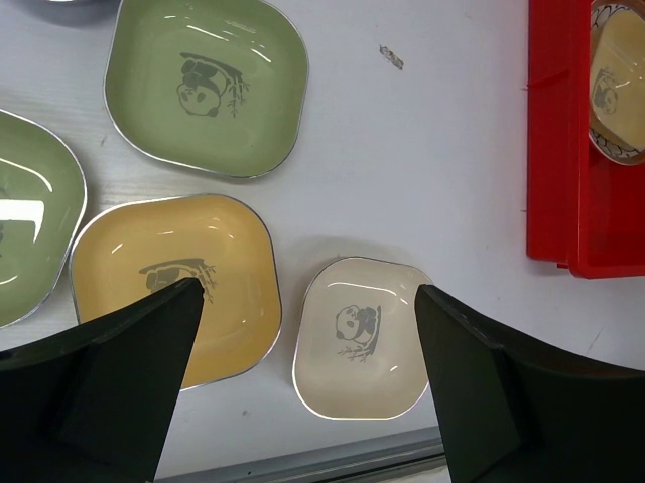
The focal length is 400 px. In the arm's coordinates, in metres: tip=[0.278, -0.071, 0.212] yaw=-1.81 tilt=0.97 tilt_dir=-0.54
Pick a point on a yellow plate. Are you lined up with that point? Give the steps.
Yellow plate: pixel (137, 247)
Spot straight below the gripper: (222, 268)
Offset right in the picture ≈ -0.066 m
Offset up in the picture ≈ 0.017 m
Picture right, in the arm's axes = (cos(yaw), sin(yaw)) = (cos(-1.81), sin(-1.81)) = (-0.237, -0.972)
Picture up, in the arm's axes = (-sin(yaw), cos(yaw)) = (0.972, -0.237)
Move = offset right × picture right + offset up × picture up = -0.066 × (-0.237, -0.972) + 0.017 × (0.972, -0.237) = (0.032, 0.060) m
Goal = tip + move = (0.278, -0.071) + (0.032, 0.060) = (0.310, -0.011) m
Distance to move = √(0.032² + 0.060²) = 0.068 m
Lined up (within 0.02 m)? 0.068 ≥ 0.02, so no
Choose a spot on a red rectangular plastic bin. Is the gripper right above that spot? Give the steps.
Red rectangular plastic bin: pixel (586, 211)
Spot straight below the gripper: (222, 268)
Offset right in the picture ≈ 0.344 m
Offset up in the picture ≈ 0.056 m
Picture right, in the arm's axes = (cos(yaw), sin(yaw)) = (cos(-1.81), sin(-1.81)) = (-0.237, -0.972)
Picture up, in the arm's axes = (-sin(yaw), cos(yaw)) = (0.972, -0.237)
Move = offset right × picture right + offset up × picture up = 0.344 × (-0.237, -0.972) + 0.056 × (0.972, -0.237) = (-0.027, -0.348) m
Goal = tip + move = (0.278, -0.071) + (-0.027, -0.348) = (0.251, -0.419) m
Distance to move = √((-0.027)² + (-0.348)²) = 0.349 m
Lined up (within 0.02 m)? 0.349 ≥ 0.02, so no
